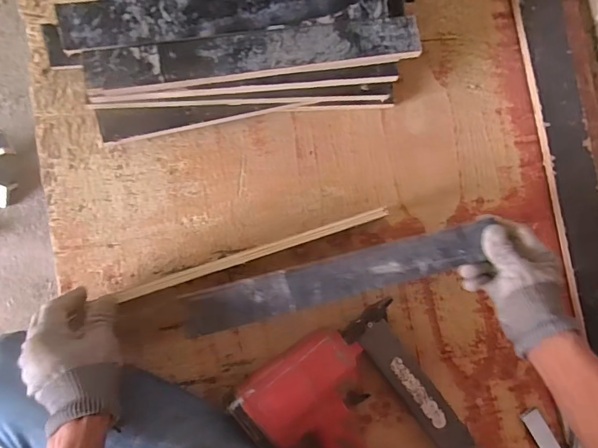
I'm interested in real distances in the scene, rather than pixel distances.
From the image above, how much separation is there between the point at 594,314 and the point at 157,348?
625mm

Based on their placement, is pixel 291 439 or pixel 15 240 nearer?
pixel 291 439

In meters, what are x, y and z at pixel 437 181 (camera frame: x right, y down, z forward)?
(0.199, -0.060, 0.608)

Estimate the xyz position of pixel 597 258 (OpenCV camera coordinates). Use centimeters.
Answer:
(45.0, 5.3, 62.1)

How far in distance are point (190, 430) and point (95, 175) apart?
13.28 inches

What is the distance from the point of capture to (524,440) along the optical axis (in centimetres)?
57.1

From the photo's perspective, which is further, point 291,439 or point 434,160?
point 434,160

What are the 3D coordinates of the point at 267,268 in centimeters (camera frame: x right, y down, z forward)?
(-4.2, 6.1, 57.0)

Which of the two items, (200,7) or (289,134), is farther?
(289,134)

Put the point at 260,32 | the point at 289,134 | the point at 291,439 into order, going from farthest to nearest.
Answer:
the point at 289,134, the point at 260,32, the point at 291,439

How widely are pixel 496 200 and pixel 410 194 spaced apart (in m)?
0.14

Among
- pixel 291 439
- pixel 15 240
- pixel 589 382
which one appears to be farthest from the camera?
pixel 15 240

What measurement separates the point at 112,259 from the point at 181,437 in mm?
237

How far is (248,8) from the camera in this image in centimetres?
52.2

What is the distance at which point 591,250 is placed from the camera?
24.58 inches

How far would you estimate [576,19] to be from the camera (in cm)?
67.0

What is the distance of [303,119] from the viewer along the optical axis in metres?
0.60

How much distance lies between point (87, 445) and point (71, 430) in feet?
0.06

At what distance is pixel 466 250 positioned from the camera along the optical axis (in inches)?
19.18

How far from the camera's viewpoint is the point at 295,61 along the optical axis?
0.52 metres

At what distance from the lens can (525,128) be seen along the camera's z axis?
639 millimetres

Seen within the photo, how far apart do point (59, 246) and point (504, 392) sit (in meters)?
0.63

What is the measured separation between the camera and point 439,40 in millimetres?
654
